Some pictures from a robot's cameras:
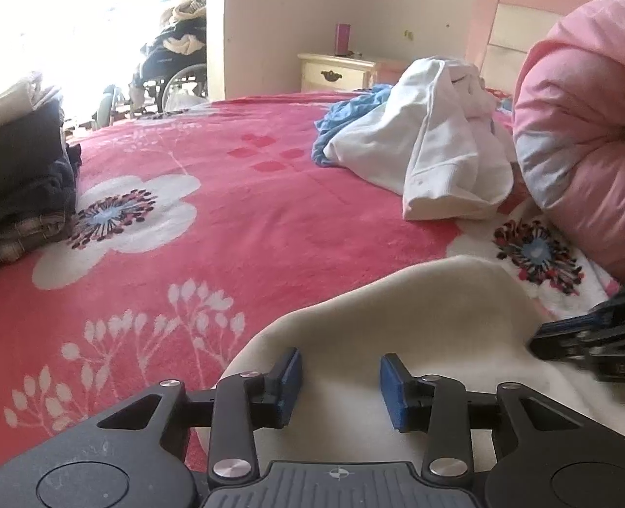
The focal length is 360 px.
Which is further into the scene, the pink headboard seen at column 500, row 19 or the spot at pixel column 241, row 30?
spot at pixel column 241, row 30
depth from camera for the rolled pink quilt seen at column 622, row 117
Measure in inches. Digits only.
9.7
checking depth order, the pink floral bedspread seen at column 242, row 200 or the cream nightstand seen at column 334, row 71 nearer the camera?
pink floral bedspread
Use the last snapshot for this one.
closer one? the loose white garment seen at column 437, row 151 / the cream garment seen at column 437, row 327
cream garment
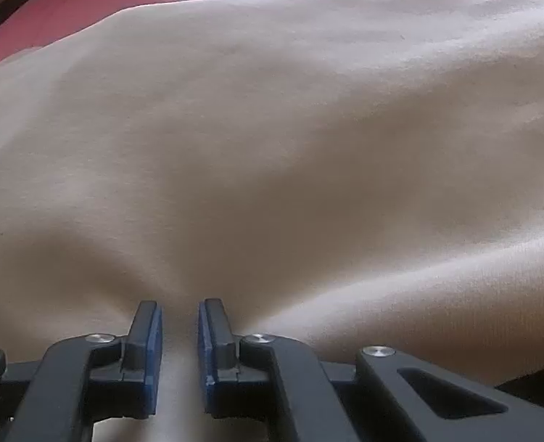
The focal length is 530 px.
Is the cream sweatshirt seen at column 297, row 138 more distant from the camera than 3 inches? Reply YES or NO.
YES
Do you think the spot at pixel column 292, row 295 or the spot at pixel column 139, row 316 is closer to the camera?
spot at pixel column 139, row 316
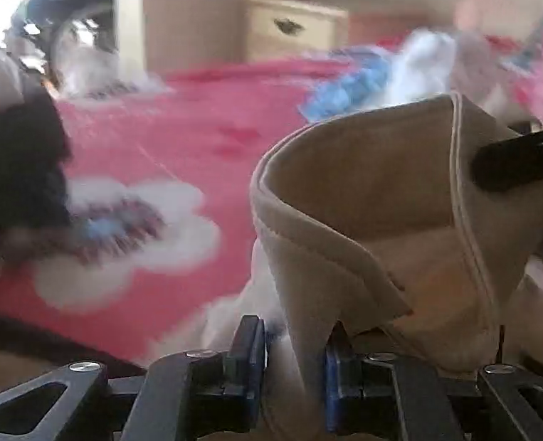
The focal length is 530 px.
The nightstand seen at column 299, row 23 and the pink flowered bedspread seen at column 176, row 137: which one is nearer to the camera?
pink flowered bedspread
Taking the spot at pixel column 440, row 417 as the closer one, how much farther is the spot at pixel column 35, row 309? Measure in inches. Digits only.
13.3
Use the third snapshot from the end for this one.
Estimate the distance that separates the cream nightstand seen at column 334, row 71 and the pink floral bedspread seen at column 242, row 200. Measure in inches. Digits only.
48.9
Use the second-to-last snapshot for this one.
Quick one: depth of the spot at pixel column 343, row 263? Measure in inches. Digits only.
6.1
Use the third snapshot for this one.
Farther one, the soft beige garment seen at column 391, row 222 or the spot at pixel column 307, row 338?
soft beige garment seen at column 391, row 222
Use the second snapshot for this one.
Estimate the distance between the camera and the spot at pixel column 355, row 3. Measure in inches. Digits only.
8.6
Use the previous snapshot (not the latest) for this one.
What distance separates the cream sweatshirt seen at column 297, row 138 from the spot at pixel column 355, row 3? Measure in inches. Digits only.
3.4
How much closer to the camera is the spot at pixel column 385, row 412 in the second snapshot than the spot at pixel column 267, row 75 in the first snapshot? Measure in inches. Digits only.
62.1
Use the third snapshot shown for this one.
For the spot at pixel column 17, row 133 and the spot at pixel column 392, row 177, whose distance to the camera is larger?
spot at pixel column 17, row 133
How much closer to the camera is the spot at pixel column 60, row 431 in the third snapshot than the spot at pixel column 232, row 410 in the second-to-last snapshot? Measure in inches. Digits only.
1.0
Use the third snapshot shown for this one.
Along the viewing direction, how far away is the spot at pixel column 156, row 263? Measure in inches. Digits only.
18.8
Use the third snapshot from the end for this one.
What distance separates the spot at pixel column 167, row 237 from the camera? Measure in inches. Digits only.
13.2
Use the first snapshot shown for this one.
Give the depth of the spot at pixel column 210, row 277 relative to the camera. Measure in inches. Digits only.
11.1
